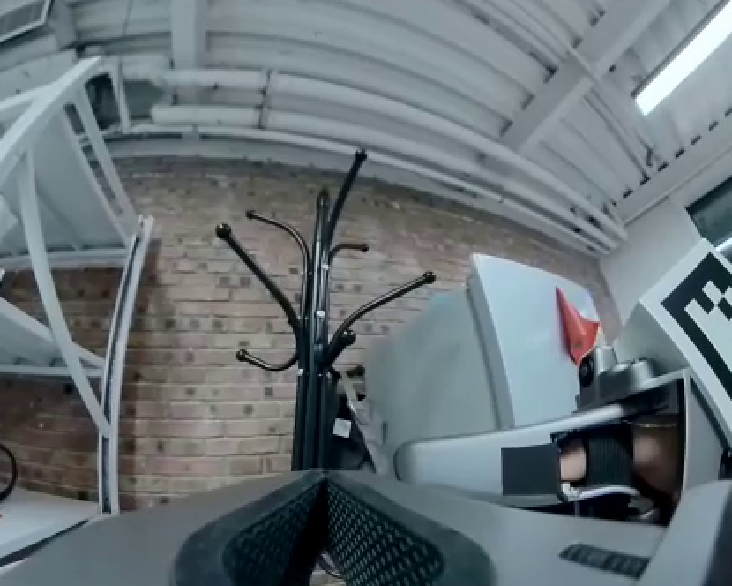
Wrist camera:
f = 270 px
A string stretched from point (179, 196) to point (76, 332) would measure 69.8 centimetres.
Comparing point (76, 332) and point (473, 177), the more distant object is point (473, 177).
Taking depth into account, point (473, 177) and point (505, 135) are 53.1 centimetres apart.
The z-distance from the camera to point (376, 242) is 128.1 centimetres.
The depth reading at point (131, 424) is 54.6 centimetres.
